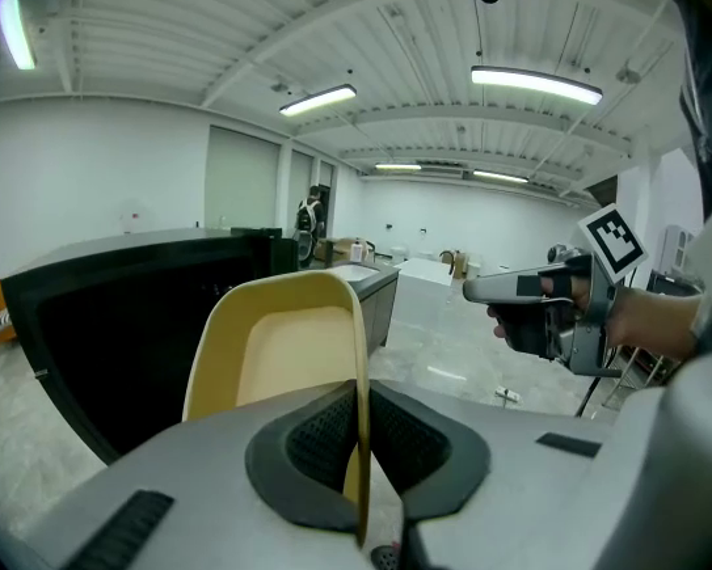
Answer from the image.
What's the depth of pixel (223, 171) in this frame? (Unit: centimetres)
274.5 centimetres.
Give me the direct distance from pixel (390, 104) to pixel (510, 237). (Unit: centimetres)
410.8 centimetres.
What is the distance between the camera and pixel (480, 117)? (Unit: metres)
1.883 metres.
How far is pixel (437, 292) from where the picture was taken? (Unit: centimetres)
212.4 centimetres.
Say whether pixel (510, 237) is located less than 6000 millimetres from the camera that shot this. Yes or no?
Yes.
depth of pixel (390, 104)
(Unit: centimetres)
235.2 centimetres.
